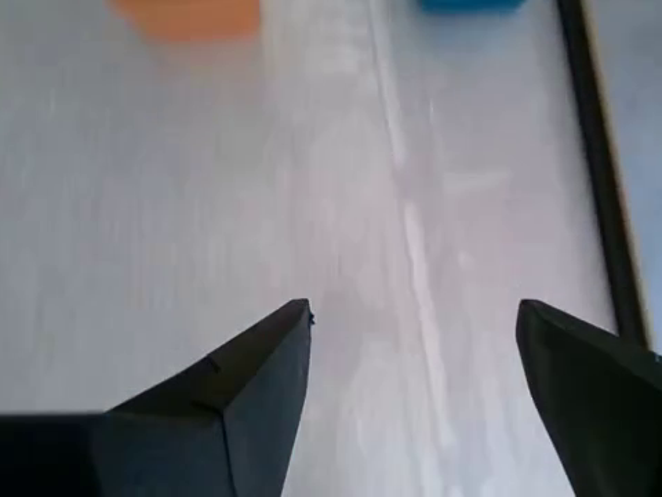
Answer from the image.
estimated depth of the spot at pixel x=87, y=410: 402 mm
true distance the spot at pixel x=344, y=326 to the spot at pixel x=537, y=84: 302 mm
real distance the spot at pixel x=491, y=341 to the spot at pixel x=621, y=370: 358 mm
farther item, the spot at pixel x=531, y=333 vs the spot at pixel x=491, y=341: the spot at pixel x=491, y=341
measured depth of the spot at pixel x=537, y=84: 427 mm
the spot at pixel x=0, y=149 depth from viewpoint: 430 mm
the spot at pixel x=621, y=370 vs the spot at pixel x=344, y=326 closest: the spot at pixel x=621, y=370
